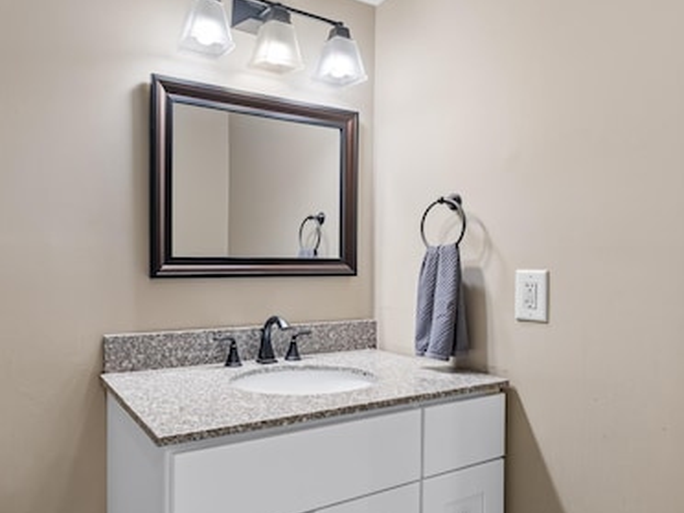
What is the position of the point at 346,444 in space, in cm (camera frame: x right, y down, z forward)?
(0, 40, 114)

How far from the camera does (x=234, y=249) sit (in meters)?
1.60

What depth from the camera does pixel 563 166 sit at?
54.1 inches

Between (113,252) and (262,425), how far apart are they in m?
0.68

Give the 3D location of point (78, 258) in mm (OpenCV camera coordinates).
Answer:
(-693, 5, 1324)

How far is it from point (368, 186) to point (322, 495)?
1.11 meters

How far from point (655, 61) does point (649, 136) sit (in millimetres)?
157

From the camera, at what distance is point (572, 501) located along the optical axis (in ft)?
4.38

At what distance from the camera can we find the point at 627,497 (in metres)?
1.24

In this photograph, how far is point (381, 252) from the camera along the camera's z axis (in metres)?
1.90

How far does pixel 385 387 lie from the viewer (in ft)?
4.35

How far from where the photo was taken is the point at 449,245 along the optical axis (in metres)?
1.59

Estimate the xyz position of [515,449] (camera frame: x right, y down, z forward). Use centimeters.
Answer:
(45, 51, 147)

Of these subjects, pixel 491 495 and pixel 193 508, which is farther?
pixel 491 495

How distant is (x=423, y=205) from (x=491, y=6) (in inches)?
22.7

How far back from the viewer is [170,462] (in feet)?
3.03

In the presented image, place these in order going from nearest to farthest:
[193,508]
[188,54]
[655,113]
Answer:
[193,508] < [655,113] < [188,54]

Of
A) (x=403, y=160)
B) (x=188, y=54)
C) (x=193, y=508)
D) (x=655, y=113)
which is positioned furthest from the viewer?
(x=403, y=160)

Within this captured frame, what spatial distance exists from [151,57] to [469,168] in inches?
37.5

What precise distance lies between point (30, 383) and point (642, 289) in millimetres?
1443

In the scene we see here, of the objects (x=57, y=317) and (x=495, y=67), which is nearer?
(x=57, y=317)

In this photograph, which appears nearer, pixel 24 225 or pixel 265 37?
pixel 24 225

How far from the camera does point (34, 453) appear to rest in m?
1.25
